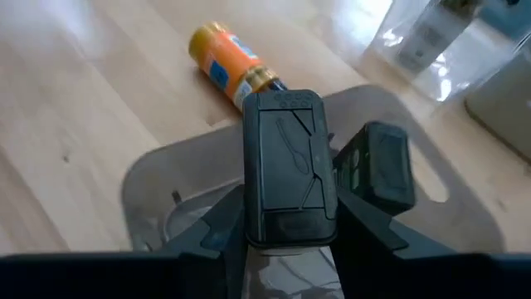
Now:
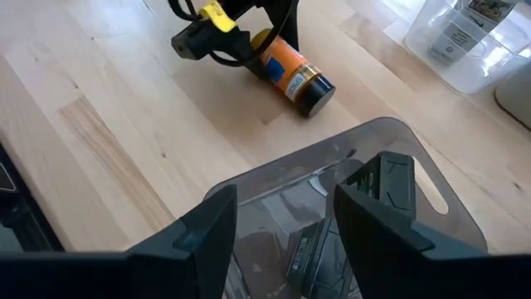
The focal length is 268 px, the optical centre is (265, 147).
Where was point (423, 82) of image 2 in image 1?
[394, 88]
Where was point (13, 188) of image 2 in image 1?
out of view
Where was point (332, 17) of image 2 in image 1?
[294, 16]
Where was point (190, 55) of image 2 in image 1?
moved
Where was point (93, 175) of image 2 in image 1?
out of view
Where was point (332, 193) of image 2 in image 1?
hidden
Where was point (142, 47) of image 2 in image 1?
[58, 26]
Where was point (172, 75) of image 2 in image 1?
[95, 61]
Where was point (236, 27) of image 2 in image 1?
moved
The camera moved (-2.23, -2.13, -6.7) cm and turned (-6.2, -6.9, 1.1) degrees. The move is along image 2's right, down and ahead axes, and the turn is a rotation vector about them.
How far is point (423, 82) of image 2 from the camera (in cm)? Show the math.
In image 1: (394, 88)
Lens distortion: small
Without the rotation = (394, 88) rotated by (6.2, 6.9, -1.1) degrees = (440, 48)
Shift in y = 48 - 82 = -34 px
Pixels from centre = 48 - 147 = -99 px
Depth = (focal length · move down - pixels from centre · move ahead) / shift = (268 · (-2.13) - (-99) · (-6.7)) / (-34) = (-570.84 - 663.3) / (-34) = -1234.14 / (-34) = 36.3 cm
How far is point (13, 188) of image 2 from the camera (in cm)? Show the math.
In image 1: out of view, so can't triangulate
Depth by eye ≈ 26.3 cm
